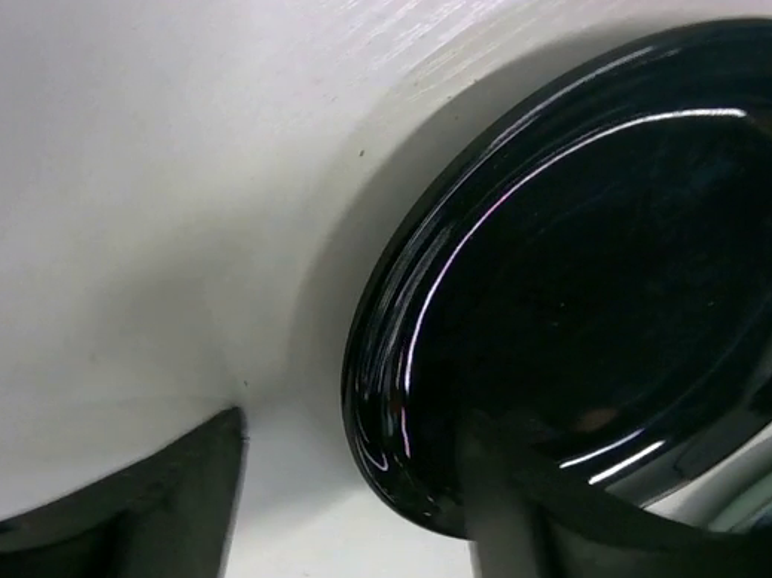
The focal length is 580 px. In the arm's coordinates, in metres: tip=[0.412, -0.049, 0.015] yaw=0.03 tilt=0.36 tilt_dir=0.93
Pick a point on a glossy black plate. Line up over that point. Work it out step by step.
Glossy black plate: at (615, 281)
Spot straight below the gripper: (348, 420)
Offset right in the image: about 0.069 m
Offset up in the image: about 0.031 m
Image right, in the arm's axes = (cos(yaw), sin(yaw)) = (cos(0.03), sin(0.03)) = (1.000, 0.030)
Image up, in the arm's axes = (-sin(yaw), cos(yaw)) = (-0.030, 1.000)
Move = offset right * image right + offset up * image up = 0.069 * (1.000, 0.030) + 0.031 * (-0.030, 1.000) = (0.068, 0.033) m
Goal = tip + move = (0.412, -0.049) + (0.068, 0.033) = (0.480, -0.016) m
Distance to move = sqrt(0.068^2 + 0.033^2) = 0.076 m
Lined up before moving (within 0.02 m)? 0.076 >= 0.02, so no
